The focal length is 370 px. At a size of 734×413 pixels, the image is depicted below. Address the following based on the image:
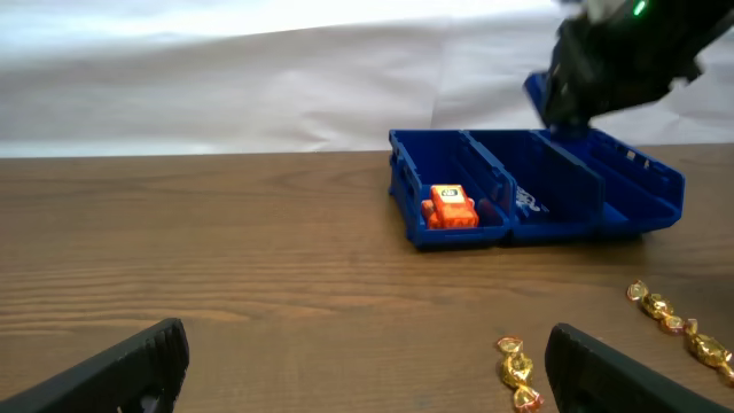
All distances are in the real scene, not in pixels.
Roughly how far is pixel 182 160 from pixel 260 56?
202 millimetres

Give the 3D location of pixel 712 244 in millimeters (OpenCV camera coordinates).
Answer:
(409, 43, 426)

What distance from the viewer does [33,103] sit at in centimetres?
53.5

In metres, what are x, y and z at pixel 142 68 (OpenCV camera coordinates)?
(-0.308, -0.199, 0.526)

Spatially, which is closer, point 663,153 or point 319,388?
point 319,388

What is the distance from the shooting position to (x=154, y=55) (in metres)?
0.52

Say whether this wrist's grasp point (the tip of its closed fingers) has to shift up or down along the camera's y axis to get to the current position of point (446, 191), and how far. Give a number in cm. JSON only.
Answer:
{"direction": "up", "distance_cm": 5.4}

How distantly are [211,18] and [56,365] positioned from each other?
44.1 cm

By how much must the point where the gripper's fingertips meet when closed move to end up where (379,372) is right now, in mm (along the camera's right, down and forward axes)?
(15, 86, 179)

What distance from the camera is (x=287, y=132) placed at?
1.950ft

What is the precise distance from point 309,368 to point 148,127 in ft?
1.56

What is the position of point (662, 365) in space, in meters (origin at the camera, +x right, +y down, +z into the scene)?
(0.235, 0.122, 0.286)

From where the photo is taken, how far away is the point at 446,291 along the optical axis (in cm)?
34.9

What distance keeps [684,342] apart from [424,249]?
23.0 cm

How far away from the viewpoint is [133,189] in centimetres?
49.8

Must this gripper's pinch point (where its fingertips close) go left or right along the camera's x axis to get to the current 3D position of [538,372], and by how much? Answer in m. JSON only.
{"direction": "right", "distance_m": 0.135}

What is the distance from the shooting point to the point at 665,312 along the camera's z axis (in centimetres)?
32.2

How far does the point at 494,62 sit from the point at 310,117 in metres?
0.30

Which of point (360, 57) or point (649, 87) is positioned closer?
point (649, 87)

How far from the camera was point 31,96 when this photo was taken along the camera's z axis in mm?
530

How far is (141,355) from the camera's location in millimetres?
82

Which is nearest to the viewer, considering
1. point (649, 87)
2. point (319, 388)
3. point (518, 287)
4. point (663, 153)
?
point (319, 388)

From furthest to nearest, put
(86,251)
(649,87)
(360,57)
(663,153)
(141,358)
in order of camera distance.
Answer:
(663,153)
(360,57)
(86,251)
(649,87)
(141,358)

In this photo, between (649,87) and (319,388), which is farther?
(649,87)

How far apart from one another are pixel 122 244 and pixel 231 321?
178 mm

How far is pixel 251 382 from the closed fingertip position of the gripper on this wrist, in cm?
20.6

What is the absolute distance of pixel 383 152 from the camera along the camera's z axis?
24.79 inches
